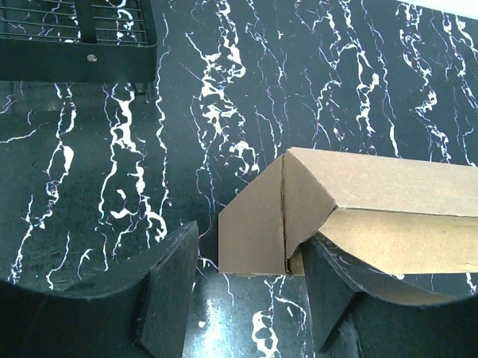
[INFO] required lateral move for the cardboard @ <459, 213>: Right
